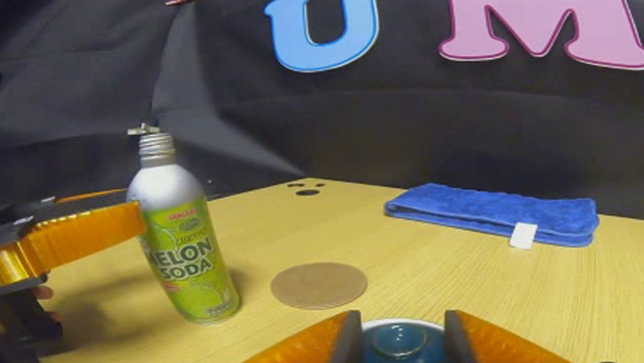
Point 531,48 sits 0.315 m from the camera.
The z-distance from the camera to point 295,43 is 0.619 m.
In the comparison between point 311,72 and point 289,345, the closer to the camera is point 289,345.
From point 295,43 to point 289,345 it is 0.687 m.
